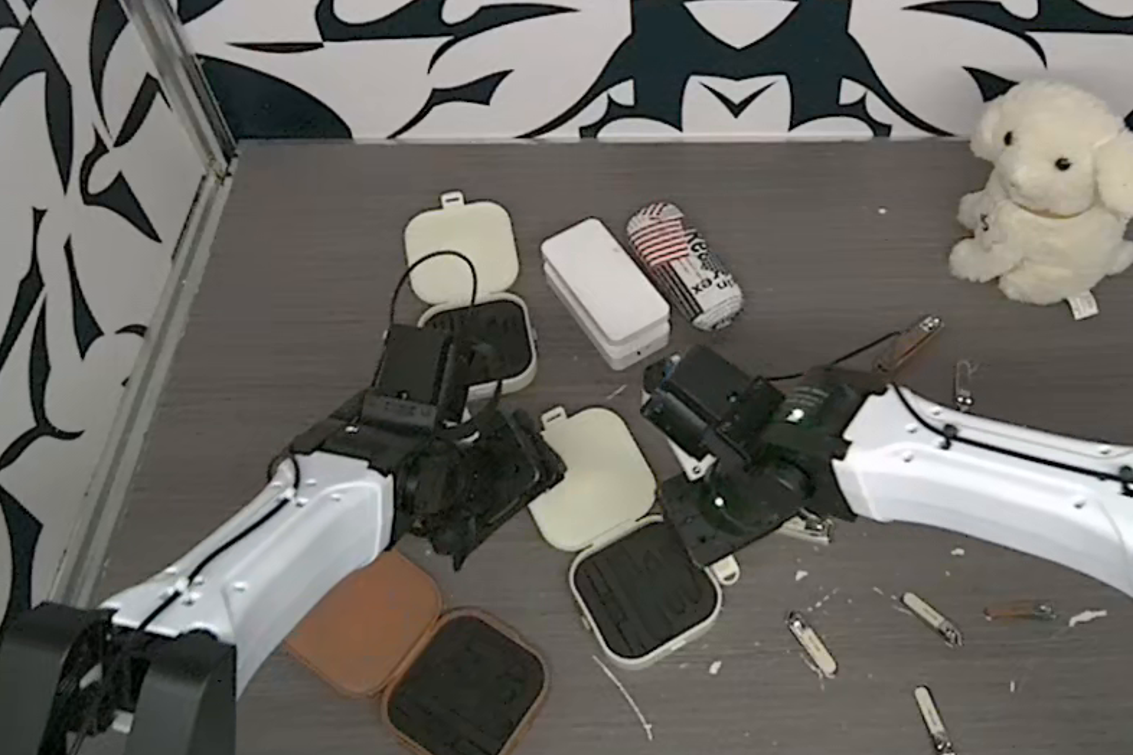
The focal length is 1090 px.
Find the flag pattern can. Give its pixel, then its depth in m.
(662, 235), 1.103 m
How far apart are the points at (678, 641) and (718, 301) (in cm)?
32.6
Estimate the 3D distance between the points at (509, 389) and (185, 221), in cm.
48.0
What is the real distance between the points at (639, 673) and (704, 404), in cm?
30.9
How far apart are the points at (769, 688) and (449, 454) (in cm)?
32.6
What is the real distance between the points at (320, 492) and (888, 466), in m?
0.307
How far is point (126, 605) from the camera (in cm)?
47.3
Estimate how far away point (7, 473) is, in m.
0.898
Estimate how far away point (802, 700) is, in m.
0.858
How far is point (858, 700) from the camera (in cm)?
85.5
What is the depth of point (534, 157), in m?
1.255
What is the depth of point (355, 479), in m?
0.613
